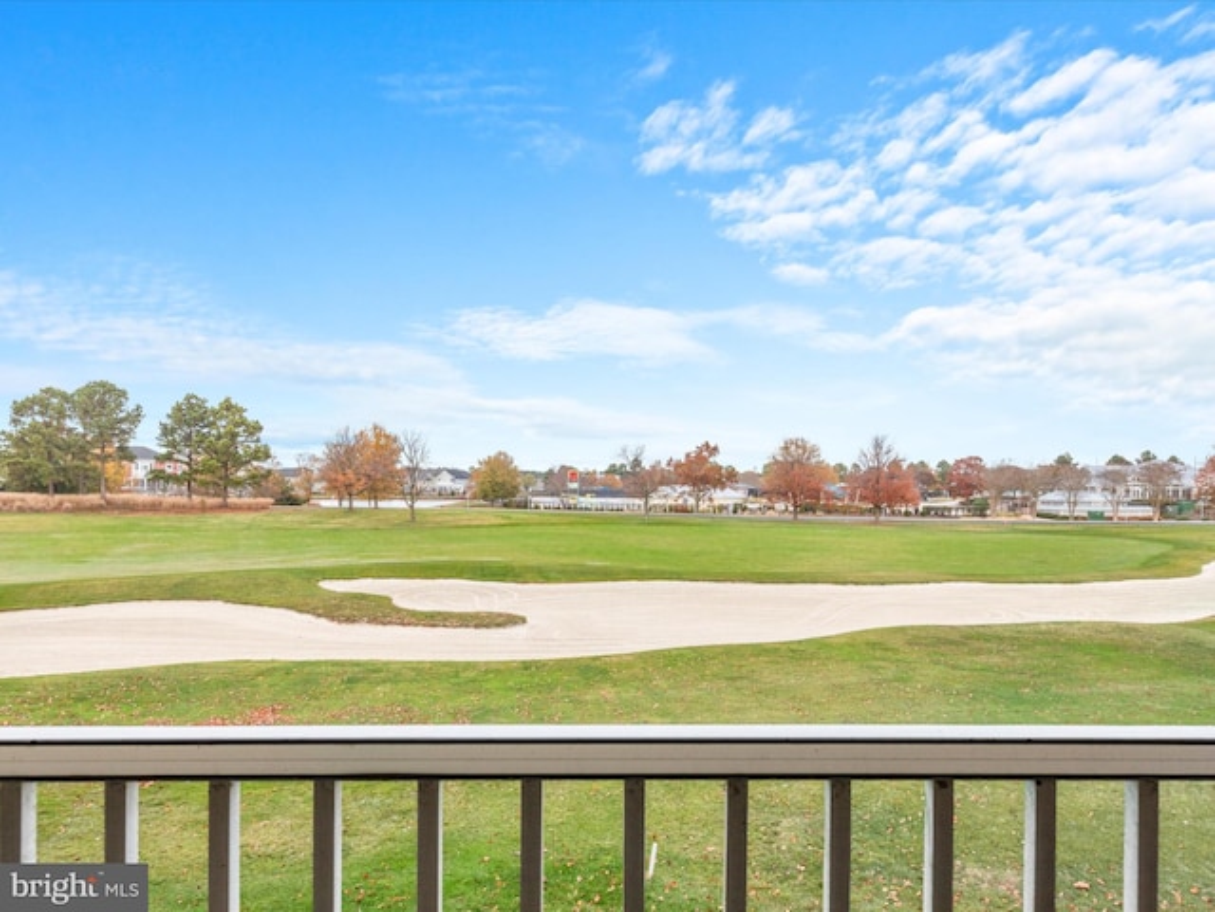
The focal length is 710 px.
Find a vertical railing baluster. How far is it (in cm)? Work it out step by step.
Pixel: (122, 821)
Edge pixels: (122, 779), (122, 863)
Span in pixels = 863 − 779 = 84 px
Physical span ≈ 10.0 cm
Distance from the camera = focal length × physical span / span in pixels = 710 × 10.0 / 84 = 84.5 cm
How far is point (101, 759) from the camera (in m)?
0.85
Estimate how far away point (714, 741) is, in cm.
87.9
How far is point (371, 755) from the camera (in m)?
0.87
